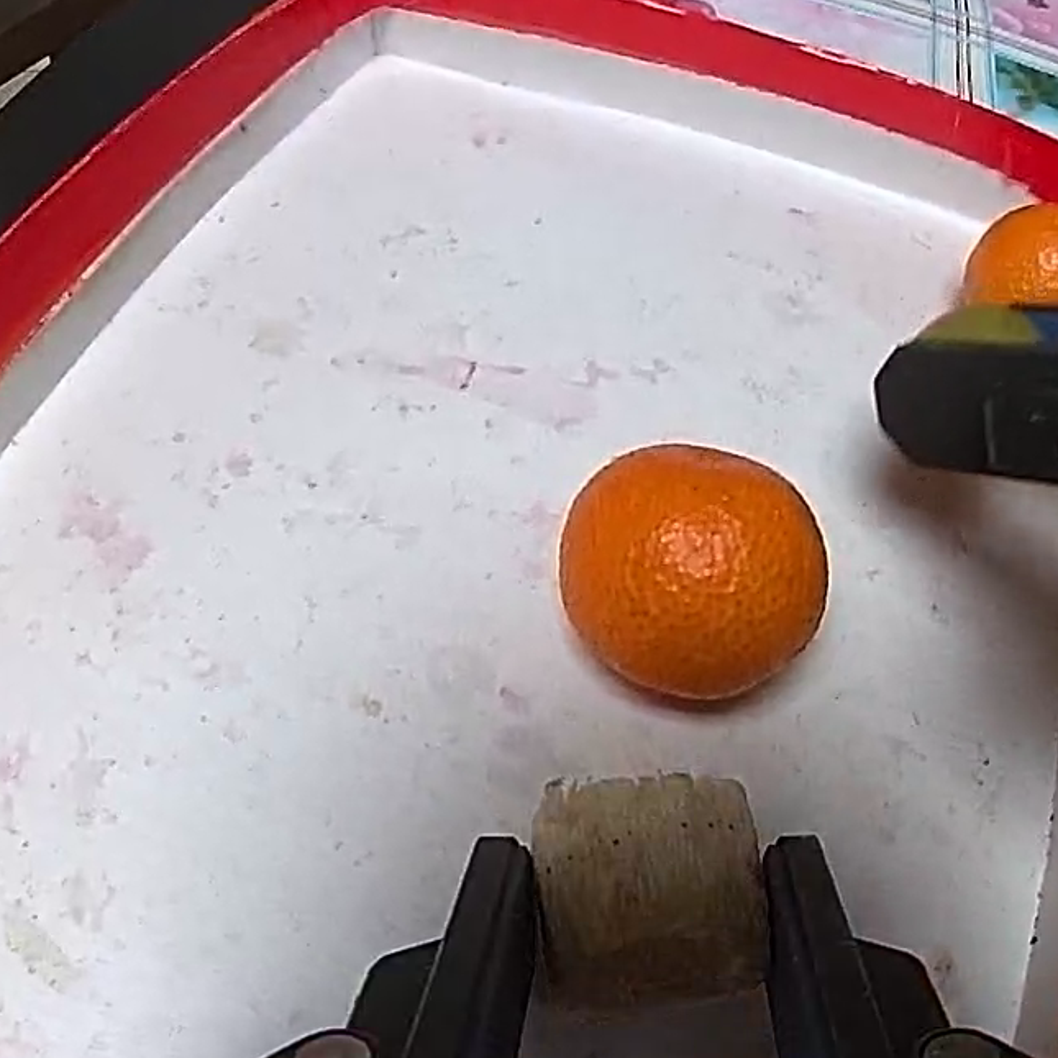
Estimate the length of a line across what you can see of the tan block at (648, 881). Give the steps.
True size ≈ 2.7 cm
Endpoints: (638, 777), (661, 1002)
Apparent size = √((661 − 638)² + (1002 − 777)²) = 226 px
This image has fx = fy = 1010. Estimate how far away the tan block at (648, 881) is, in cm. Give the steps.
Depth = focal length × true size ÷ apparent size = 1010 × 2.7 ÷ 226 = 12.1 cm
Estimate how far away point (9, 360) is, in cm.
15.3
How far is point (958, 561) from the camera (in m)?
0.170
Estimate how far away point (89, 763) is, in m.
0.131
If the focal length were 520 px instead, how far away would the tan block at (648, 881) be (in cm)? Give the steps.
Depth = focal length × true size ÷ apparent size = 520 × 2.7 ÷ 226 = 6.2 cm
